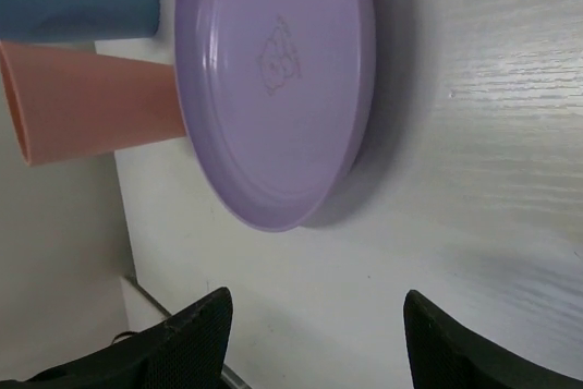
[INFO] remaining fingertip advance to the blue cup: 25.3 cm
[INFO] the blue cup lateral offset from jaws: left 22.9 cm
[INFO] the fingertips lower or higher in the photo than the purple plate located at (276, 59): lower
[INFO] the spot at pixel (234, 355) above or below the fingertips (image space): below
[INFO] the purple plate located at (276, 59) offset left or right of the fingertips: left 3.1 cm
